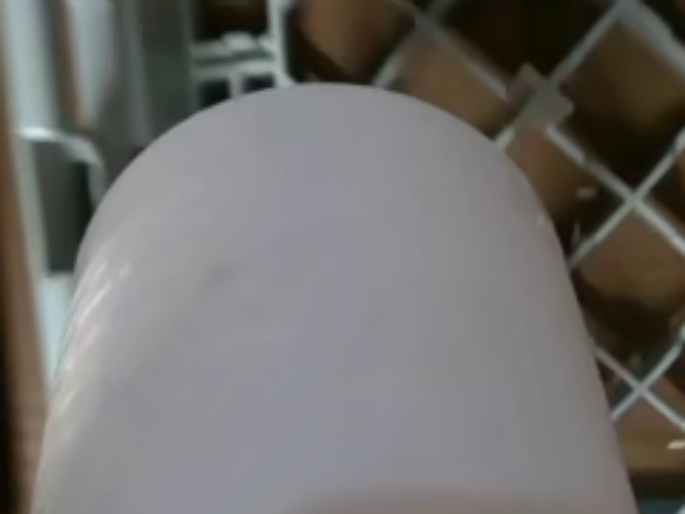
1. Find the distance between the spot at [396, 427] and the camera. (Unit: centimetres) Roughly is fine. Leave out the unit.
9
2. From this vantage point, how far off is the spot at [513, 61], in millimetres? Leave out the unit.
273
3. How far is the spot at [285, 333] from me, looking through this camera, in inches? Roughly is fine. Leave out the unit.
4
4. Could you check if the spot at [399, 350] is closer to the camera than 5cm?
nope
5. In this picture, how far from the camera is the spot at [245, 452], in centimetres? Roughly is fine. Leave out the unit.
9
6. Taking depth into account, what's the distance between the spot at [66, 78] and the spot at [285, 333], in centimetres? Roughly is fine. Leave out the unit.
13
